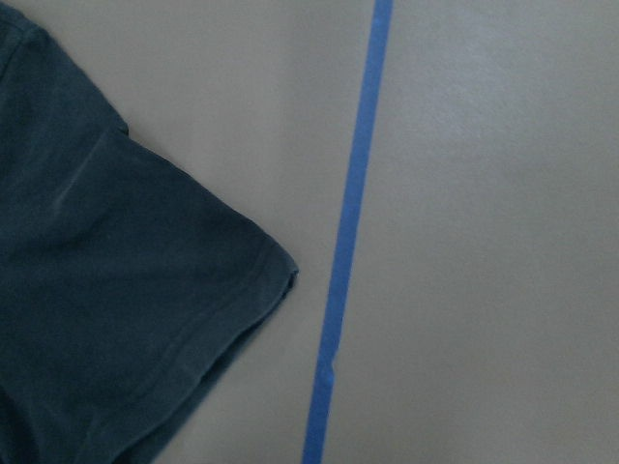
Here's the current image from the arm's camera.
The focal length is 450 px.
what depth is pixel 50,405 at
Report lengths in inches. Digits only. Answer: 9.5
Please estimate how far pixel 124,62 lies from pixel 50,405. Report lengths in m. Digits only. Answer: 0.201
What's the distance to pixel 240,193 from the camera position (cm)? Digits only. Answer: 24.8
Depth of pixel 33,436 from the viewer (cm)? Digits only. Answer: 24.0
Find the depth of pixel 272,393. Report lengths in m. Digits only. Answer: 0.230
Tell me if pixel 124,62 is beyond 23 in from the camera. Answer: no
